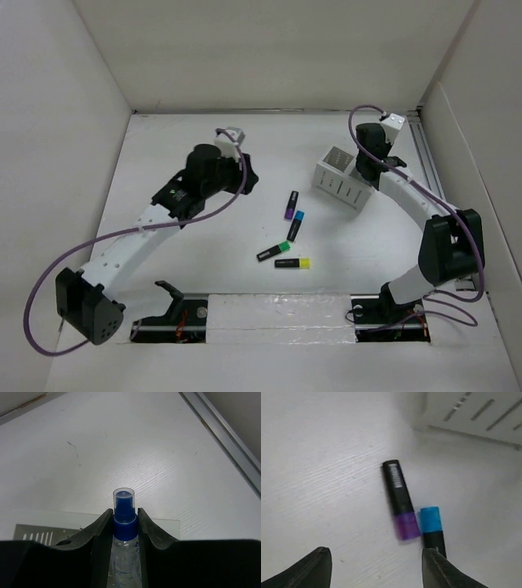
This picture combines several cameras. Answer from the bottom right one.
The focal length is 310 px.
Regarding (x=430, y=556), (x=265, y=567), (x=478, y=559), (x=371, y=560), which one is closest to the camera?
(x=430, y=556)

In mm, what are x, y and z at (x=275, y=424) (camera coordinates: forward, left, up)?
(382, 142, 79)

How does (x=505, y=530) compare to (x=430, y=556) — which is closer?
(x=430, y=556)

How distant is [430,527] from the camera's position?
0.38 metres

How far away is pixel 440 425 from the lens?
1.367ft

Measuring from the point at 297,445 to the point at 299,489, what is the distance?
5.6 centimetres

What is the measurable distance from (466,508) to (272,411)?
280 millimetres

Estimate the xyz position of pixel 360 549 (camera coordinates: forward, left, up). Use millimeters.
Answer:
(366, 38, -72)

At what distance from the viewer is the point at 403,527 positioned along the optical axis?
0.37 metres

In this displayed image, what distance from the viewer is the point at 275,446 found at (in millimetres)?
374

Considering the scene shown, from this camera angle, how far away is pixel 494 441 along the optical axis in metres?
0.46

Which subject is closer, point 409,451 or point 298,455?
point 298,455

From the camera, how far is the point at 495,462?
17.88 inches

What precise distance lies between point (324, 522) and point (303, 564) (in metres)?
0.25

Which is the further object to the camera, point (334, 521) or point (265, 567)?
point (334, 521)

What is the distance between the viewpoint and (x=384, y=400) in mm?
432

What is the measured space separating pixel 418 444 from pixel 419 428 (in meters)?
0.02

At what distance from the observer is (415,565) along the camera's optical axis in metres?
0.38

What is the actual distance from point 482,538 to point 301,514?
0.781 feet

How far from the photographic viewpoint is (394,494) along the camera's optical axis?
38.4 centimetres

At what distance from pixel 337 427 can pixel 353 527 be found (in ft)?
0.43

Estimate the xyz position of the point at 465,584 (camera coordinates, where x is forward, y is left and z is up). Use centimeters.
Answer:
(9.3, -2.3, -2.9)

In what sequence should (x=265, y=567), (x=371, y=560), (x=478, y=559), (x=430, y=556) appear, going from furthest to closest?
(x=478, y=559) → (x=371, y=560) → (x=265, y=567) → (x=430, y=556)
